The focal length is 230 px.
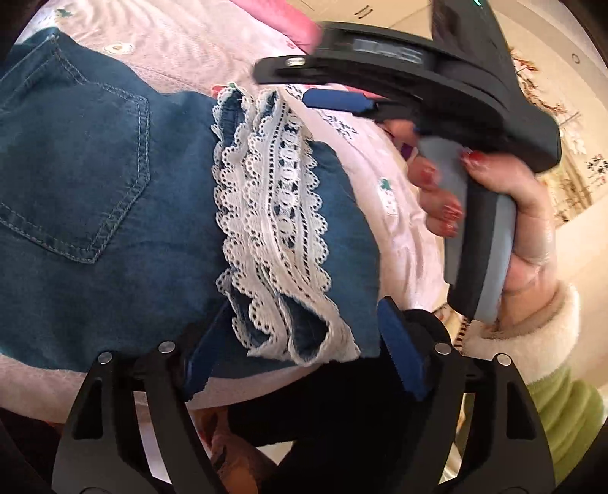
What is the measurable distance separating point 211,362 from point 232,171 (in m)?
0.11

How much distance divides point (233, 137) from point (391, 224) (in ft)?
0.94

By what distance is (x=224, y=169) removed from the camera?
13.2 centimetres

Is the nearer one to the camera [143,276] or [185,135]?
[143,276]

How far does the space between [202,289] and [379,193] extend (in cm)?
34.4

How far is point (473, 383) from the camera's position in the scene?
0.171 feet

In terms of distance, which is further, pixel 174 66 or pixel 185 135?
pixel 174 66

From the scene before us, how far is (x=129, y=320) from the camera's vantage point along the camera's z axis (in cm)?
7.6

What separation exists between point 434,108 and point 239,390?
0.621ft

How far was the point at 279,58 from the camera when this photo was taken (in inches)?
4.15

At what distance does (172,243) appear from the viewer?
0.10m

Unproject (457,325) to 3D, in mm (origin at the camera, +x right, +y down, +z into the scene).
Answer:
(567, 302, 685)

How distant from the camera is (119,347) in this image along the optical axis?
6.9cm

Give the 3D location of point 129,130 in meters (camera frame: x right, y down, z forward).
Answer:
(-0.095, -0.061, 0.090)

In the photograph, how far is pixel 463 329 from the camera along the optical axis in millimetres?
674

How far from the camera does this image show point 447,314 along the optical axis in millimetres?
731

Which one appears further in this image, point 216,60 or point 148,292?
point 216,60
